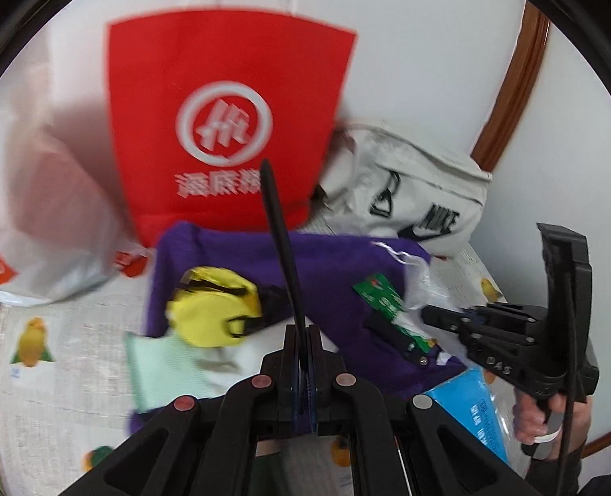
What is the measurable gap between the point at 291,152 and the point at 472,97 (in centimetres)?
48.2

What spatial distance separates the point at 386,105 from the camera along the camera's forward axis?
0.363m

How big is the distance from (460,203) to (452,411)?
0.316m

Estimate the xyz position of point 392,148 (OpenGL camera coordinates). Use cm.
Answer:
(11.2, 12.9, -28.5)

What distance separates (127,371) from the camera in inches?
6.57

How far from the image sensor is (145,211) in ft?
0.769

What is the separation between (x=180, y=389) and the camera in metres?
0.136

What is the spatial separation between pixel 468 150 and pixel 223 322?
2.202 ft

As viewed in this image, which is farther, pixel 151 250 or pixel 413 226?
pixel 413 226

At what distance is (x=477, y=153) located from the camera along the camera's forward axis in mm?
495

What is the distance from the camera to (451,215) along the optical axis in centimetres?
34.4

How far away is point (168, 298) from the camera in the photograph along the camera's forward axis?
0.211 meters

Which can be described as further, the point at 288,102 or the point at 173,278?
the point at 173,278

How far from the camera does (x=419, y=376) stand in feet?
0.751

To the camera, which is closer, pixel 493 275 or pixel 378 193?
pixel 378 193

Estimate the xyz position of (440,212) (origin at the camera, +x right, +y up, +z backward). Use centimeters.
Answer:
(20.4, 5.7, -33.3)

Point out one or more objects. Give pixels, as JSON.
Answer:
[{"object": "black strap", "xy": [282, 248]}]

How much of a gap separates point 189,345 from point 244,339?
0.044 m
